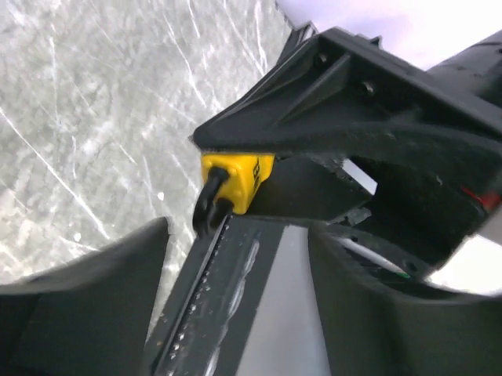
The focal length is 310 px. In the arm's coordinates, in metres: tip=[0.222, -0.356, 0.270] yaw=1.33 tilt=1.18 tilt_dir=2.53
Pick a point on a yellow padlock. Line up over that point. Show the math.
Yellow padlock: at (248, 170)
Where the gripper would land: (93, 231)
Offset right in the image ≈ 0.003 m
Offset up in the image ≈ 0.029 m
Image right, in the arm's axes = (cos(yaw), sin(yaw)) = (cos(1.33), sin(1.33)) = (0.238, 0.971)
Image up, in the arm's axes = (-sin(yaw), cos(yaw)) = (-0.971, 0.238)
Move = offset right * image right + offset up * image up = 0.003 * (0.238, 0.971) + 0.029 * (-0.971, 0.238) = (-0.027, 0.010) m
New position = tip + move = (0.222, -0.356) + (-0.027, 0.010) = (0.195, -0.346) m
Length of the move = sqrt((-0.027)^2 + 0.010^2) = 0.029 m
Lined up before the move (within 0.02 m)? 0.029 >= 0.02, so no
